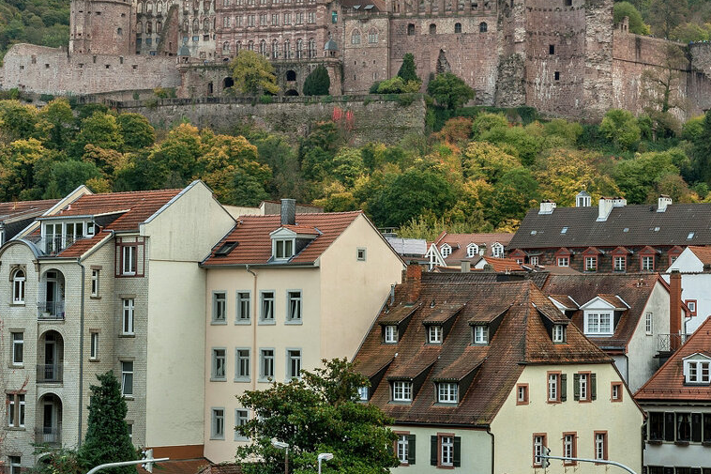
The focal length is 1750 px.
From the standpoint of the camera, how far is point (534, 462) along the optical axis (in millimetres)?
62835

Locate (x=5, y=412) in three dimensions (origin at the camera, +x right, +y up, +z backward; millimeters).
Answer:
(-14096, -7064, -70797)

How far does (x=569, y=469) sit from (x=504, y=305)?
659 centimetres

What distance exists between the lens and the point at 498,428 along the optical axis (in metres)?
61.2

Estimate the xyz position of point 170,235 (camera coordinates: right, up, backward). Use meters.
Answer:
(-7.32, 0.07, -69.45)

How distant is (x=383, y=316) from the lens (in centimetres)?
6877

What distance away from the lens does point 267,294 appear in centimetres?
6873

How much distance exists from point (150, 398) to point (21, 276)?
769 centimetres

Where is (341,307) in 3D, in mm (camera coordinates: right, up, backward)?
(-527, -2732, -67950)

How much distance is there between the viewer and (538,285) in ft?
246

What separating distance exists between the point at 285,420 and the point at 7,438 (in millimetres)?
16542

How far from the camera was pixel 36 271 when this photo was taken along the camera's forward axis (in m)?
69.8

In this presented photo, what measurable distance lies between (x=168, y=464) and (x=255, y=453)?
31.1ft

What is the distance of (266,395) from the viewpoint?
5910 cm

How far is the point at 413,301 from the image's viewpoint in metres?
69.7

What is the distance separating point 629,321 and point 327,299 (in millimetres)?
14442

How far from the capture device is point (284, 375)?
67600mm

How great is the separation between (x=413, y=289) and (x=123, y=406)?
12864mm
